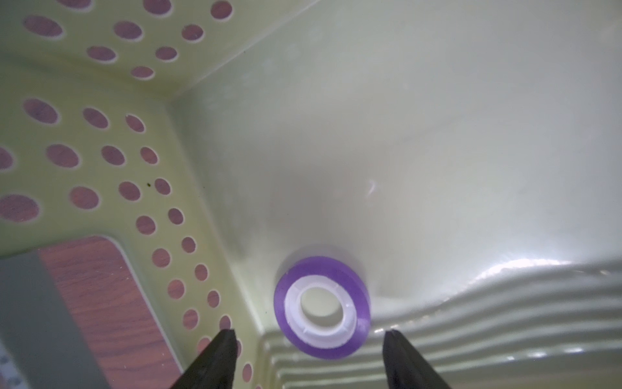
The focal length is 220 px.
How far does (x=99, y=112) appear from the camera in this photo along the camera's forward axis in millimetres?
86

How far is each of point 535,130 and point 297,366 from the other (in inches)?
6.46

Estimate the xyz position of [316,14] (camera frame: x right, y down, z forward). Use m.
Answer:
(0.002, -0.078, 0.095)

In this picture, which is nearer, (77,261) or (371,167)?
(371,167)

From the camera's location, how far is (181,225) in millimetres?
107

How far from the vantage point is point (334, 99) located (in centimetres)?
10.2

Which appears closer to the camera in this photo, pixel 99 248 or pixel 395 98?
pixel 395 98

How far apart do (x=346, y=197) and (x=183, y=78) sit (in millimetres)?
96

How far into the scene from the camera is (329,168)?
0.353 feet

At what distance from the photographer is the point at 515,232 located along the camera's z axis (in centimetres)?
9.6

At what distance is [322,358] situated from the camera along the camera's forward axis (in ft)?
0.40

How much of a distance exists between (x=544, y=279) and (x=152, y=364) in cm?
25.7

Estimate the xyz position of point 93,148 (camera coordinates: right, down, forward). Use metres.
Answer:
(-0.083, -0.021, 0.083)

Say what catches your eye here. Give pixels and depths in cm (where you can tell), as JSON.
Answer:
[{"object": "purple roll", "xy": [322, 306], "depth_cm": 12.2}, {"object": "light green perforated plastic basket", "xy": [67, 84]}]

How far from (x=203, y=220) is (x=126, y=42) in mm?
75

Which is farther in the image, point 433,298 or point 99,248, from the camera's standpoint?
point 99,248

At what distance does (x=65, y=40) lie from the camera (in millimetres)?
72

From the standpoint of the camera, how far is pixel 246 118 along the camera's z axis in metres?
0.11
